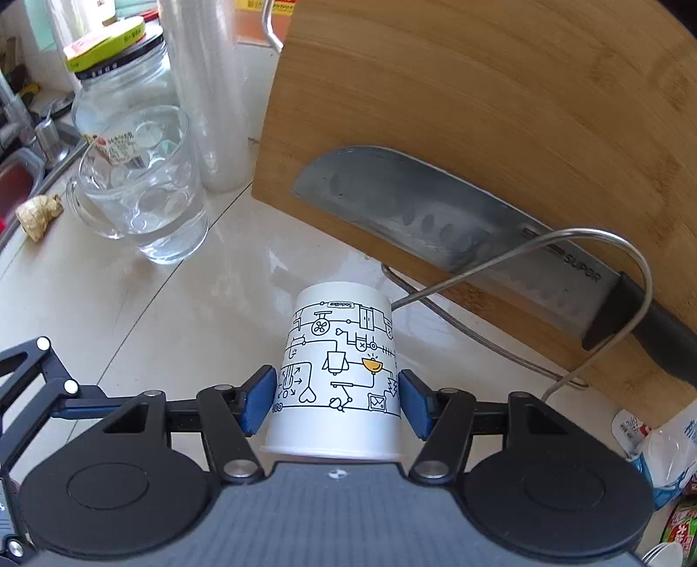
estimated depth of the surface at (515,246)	0.13m.
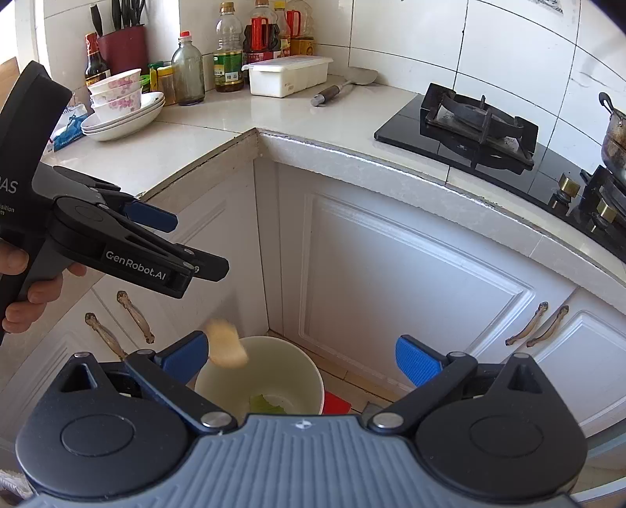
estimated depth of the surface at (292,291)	0.78m.
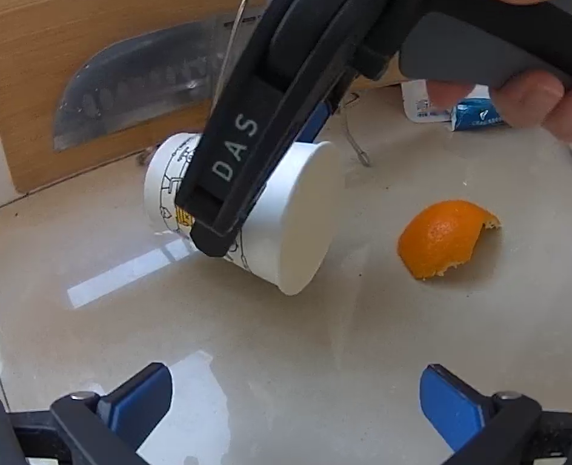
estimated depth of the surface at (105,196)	0.31m.
